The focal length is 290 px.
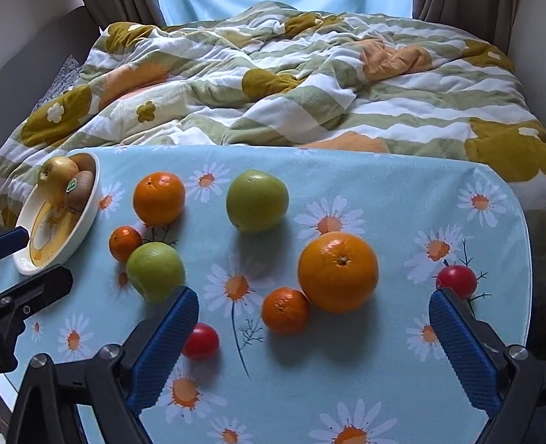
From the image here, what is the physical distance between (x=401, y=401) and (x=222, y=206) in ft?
0.785

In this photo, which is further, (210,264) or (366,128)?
(366,128)

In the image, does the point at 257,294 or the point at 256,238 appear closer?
the point at 257,294

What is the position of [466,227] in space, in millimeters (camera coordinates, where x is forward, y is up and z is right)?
(221, -7, 175)

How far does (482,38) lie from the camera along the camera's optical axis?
820 millimetres

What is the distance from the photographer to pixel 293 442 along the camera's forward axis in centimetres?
16.7

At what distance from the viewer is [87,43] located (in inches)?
45.80

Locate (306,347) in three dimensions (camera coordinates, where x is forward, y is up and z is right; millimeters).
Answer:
(205, -96, 24)

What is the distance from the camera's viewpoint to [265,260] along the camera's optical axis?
25.1 cm

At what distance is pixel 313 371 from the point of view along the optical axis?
194mm

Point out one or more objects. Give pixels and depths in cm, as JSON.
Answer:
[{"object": "quilt", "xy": [311, 90], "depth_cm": 55.6}, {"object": "table", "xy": [405, 384], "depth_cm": 17.2}, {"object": "tablecloth", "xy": [357, 360], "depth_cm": 19.1}, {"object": "big orange", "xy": [337, 271], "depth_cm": 18.4}, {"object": "small mandarin", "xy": [285, 311], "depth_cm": 19.5}]

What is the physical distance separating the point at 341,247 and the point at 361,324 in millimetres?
66

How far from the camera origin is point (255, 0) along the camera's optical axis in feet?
3.779

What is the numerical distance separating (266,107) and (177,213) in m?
0.342

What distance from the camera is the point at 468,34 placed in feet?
2.444

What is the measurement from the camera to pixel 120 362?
69 mm

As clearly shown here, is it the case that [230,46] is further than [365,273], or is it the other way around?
[230,46]

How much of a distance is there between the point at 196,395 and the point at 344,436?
0.119 m
